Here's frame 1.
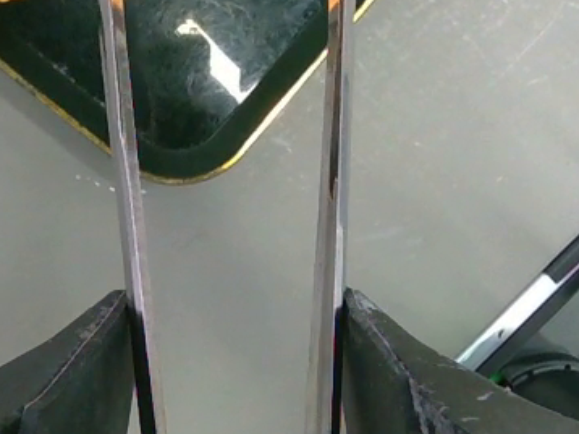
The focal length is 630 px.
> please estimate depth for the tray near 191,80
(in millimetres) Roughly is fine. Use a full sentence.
The camera sees the tray near 191,80 at a depth of 239 millimeters.
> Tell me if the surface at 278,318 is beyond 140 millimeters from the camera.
Yes.
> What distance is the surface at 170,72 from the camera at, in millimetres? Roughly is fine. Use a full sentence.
The estimated depth of the surface at 170,72 from the camera is 236 millimeters.
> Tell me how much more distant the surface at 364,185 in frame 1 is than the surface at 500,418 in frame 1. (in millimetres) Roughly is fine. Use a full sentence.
Relative to the surface at 500,418 in frame 1, the surface at 364,185 in frame 1 is further back by 184 millimeters.
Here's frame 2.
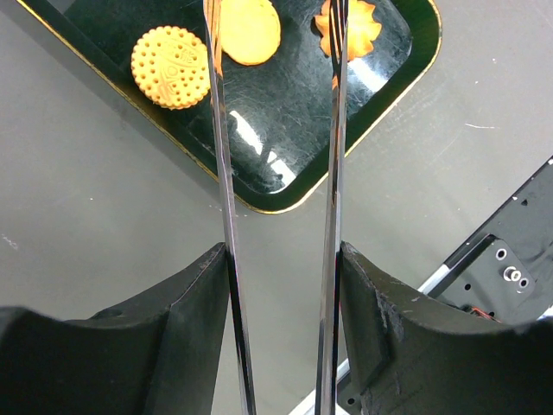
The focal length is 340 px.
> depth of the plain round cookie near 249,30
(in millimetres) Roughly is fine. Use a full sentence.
In this image, the depth of the plain round cookie near 249,30 is roughly 209 millimeters.
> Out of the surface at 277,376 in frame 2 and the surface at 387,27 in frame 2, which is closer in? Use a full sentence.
In the comparison between the surface at 277,376 in frame 2 and the surface at 387,27 in frame 2, the closer to the camera is the surface at 387,27 in frame 2.
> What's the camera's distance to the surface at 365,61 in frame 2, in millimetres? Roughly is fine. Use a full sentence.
Looking through the camera, the surface at 365,61 in frame 2 is about 237 millimeters away.
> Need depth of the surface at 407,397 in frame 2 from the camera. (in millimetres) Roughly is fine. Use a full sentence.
Measured from the camera, the surface at 407,397 in frame 2 is 67 millimeters away.
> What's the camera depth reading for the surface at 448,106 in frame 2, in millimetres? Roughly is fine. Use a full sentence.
The estimated depth of the surface at 448,106 in frame 2 from the camera is 260 millimeters.
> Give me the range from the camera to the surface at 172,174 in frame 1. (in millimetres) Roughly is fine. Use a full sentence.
The photo places the surface at 172,174 in frame 1 at a depth of 228 millimeters.
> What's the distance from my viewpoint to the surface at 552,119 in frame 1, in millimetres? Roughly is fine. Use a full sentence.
The distance from the camera to the surface at 552,119 in frame 1 is 271 millimeters.
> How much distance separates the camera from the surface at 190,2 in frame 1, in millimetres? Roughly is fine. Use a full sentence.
The distance from the camera to the surface at 190,2 in frame 1 comes out to 232 millimeters.
